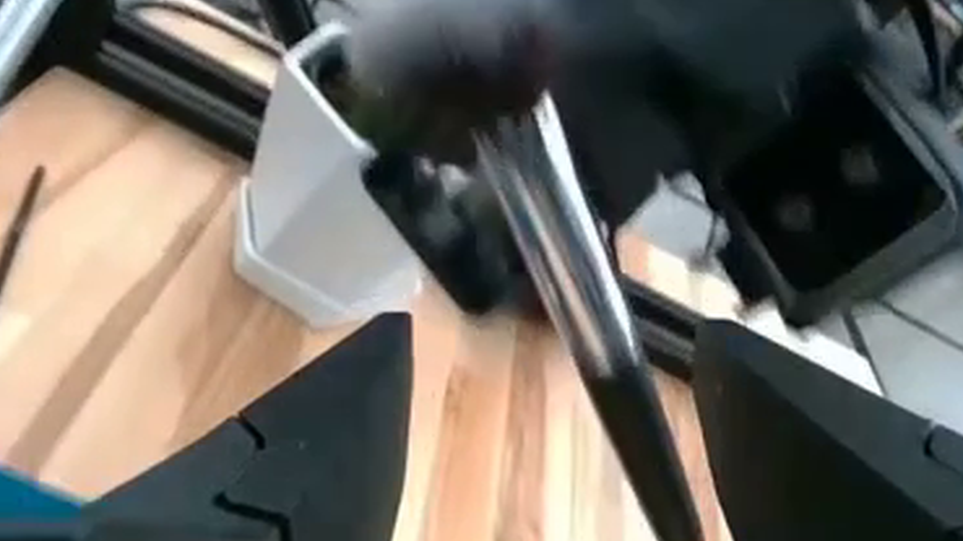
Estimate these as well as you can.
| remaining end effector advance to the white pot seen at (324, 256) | 346 millimeters. |
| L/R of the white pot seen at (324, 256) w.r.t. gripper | Left. |
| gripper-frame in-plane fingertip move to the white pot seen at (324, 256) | Left: 98 millimeters; down: 141 millimeters. |
